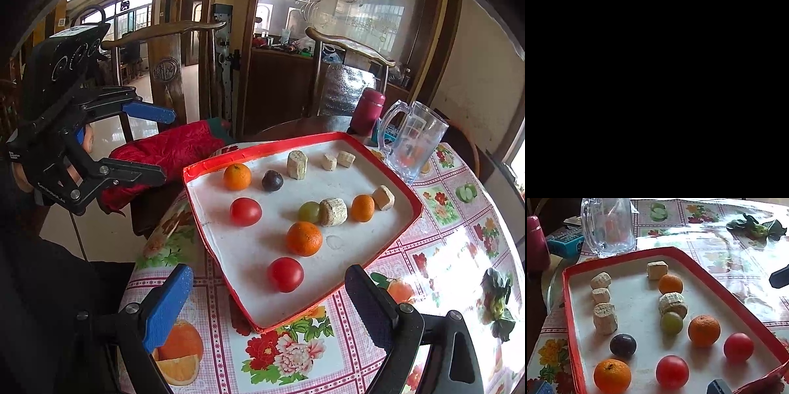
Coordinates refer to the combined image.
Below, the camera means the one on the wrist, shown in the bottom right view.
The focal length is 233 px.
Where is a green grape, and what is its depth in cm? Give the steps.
Location: (671, 322)
Endpoints: (671, 311), (671, 337)
Size in pixels = 337 - 311 = 26 px
Physical size ~ 3.0 cm
Distance from the camera = focal length * physical size / size in pixels = 233 * 3.0 / 26 = 26.9 cm
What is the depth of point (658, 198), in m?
0.614
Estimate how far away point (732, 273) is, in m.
0.376
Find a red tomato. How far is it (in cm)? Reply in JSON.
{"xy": [671, 372], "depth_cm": 20.1}
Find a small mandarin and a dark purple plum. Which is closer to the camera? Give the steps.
Small mandarin: at (670, 284), depth ~ 31.3 cm
Dark purple plum: at (623, 345), depth ~ 24.3 cm
Comparison: 24.3 < 31.3
Closer to the camera: dark purple plum
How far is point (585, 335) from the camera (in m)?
0.289
